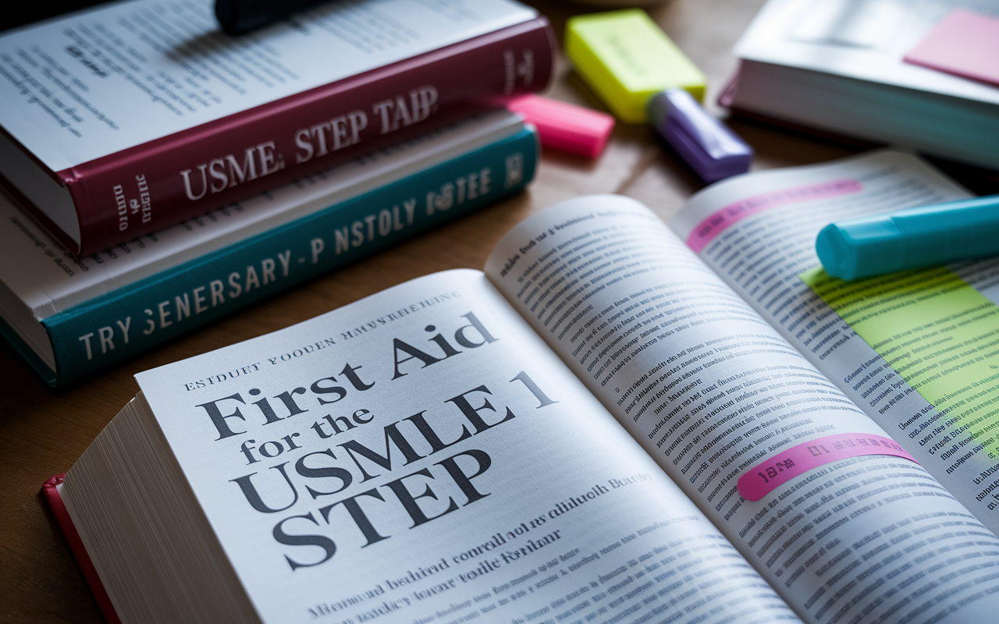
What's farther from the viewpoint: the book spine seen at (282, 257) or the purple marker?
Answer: the purple marker
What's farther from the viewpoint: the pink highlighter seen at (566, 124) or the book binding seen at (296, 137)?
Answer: the pink highlighter
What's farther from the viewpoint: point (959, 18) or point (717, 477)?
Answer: point (959, 18)
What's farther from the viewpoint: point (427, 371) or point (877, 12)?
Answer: point (877, 12)
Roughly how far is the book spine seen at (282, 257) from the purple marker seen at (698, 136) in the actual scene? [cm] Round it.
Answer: 21cm
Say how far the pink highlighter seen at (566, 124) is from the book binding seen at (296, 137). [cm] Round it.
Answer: 16cm
